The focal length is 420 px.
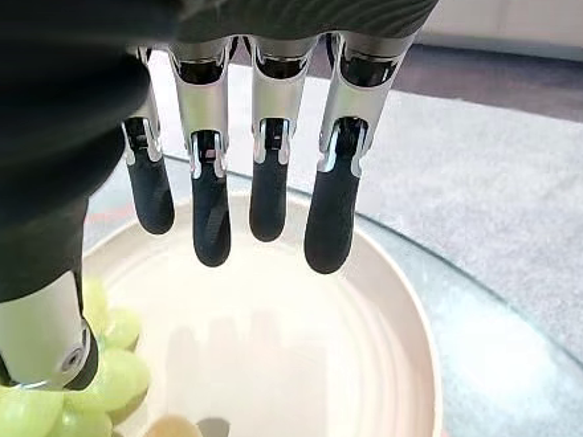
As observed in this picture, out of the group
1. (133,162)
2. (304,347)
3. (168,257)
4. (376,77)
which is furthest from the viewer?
(168,257)

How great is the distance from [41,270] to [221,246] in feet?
0.314

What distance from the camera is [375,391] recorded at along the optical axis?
16.0 cm

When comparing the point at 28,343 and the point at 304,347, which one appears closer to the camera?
the point at 28,343

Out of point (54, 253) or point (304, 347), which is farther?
point (304, 347)

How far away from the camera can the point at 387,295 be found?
0.184 m

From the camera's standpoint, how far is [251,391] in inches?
6.46

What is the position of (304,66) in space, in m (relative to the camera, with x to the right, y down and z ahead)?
(0.004, -0.047, 0.137)

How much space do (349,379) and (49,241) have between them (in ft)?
0.455

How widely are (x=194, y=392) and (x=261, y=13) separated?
0.140 meters

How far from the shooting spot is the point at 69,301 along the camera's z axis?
68 millimetres

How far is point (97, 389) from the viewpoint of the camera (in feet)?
0.480

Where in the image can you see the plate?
(361, 355)

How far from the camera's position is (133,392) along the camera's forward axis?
15.5cm

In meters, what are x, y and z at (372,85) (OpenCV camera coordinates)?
(0.022, -0.036, 0.122)

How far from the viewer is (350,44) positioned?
0.369 ft

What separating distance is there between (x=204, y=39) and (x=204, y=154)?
5.2 cm

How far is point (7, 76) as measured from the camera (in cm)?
4.2
